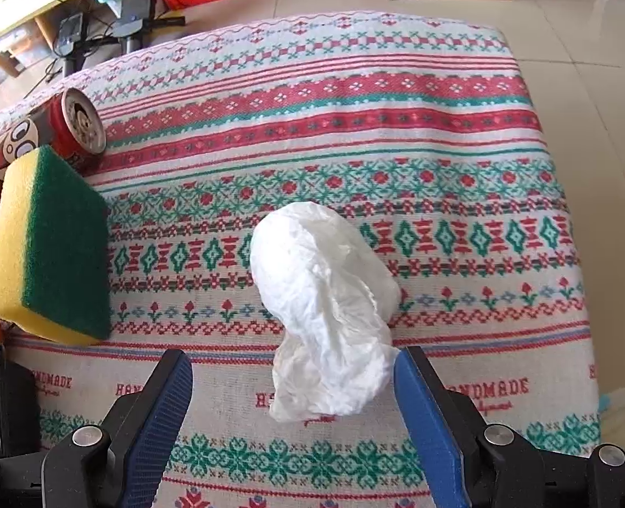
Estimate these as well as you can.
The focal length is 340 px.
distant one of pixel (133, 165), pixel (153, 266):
pixel (133, 165)
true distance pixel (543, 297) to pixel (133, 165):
22.5 centimetres
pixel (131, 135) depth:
21.1 centimetres
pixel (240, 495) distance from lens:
11.9 centimetres
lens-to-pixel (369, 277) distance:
12.3 centimetres
